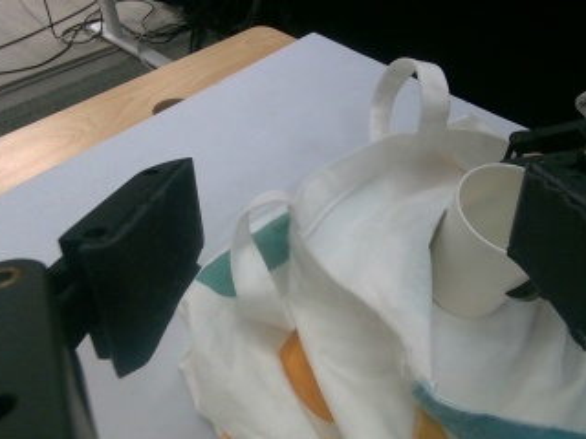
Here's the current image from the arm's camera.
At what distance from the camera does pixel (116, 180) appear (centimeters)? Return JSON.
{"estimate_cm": 37.0}
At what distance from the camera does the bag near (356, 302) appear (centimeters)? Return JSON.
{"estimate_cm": 22.8}
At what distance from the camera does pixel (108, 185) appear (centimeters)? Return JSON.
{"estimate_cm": 36.5}
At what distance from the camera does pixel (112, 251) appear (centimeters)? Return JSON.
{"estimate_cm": 7.1}
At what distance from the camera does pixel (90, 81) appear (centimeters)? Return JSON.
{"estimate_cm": 160.8}
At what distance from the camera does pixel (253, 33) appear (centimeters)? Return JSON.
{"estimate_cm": 61.8}
